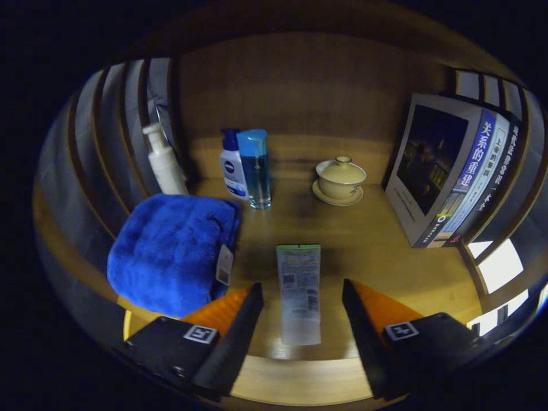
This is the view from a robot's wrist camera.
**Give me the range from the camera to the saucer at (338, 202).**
approximately 305 mm

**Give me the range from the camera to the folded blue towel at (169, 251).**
approximately 192 mm

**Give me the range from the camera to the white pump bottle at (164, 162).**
approximately 272 mm

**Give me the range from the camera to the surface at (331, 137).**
approximately 317 mm

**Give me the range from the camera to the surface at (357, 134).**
approximately 300 mm

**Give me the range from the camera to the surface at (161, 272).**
approximately 170 mm

